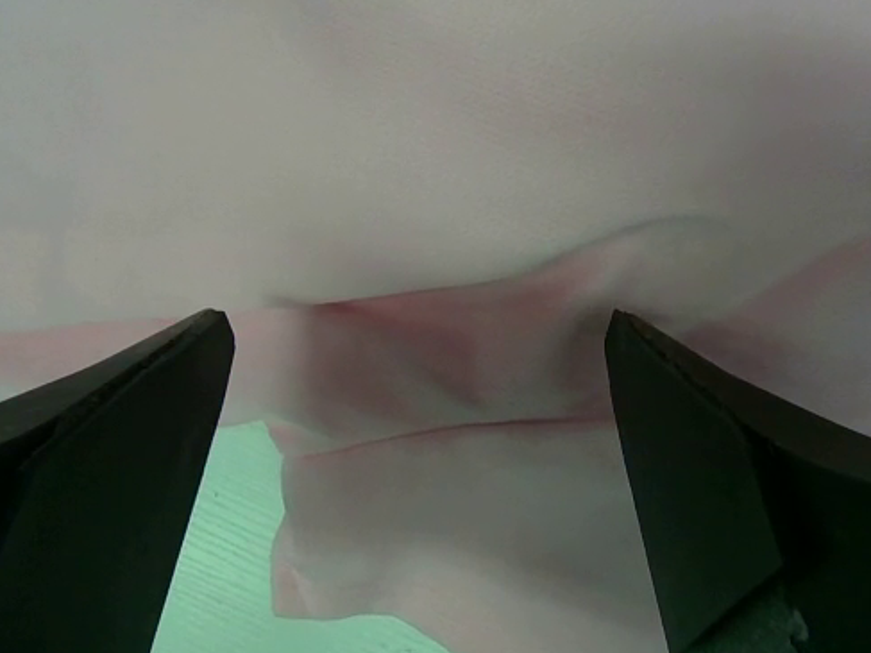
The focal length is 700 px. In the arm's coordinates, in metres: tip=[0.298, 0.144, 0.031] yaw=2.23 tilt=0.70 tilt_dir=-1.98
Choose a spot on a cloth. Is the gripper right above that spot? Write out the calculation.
Cloth: pixel (414, 88)
Where the gripper would land: (452, 298)
Gap right in the picture ≈ -0.009 m
Gap up in the picture ≈ 0.049 m
Picture right, in the arm's axes = (cos(yaw), sin(yaw)) = (cos(2.23), sin(2.23)) = (-0.612, 0.790)
Picture up, in the arm's axes = (-sin(yaw), cos(yaw)) = (-0.790, -0.612)
Move = gap right × picture right + gap up × picture up = -0.009 × (-0.612, 0.790) + 0.049 × (-0.790, -0.612) = (-0.033, -0.037) m
New position = tip + move = (0.298, 0.144) + (-0.033, -0.037) = (0.265, 0.107) m
Distance to move = √((-0.033)² + (-0.037)²) = 0.050 m
Lined up (within 0.02 m)? 0.050 ≥ 0.02, so no
